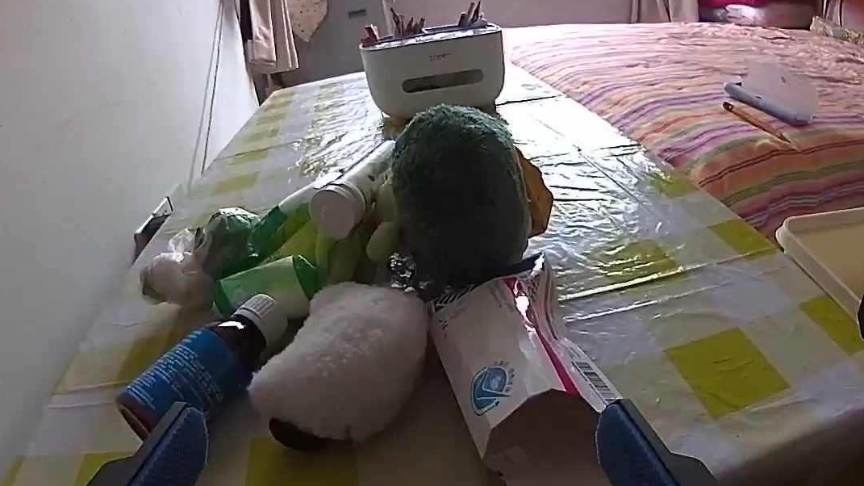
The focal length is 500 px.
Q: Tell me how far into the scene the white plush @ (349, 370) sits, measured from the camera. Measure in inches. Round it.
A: 8 inches
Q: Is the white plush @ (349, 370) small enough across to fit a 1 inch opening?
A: No
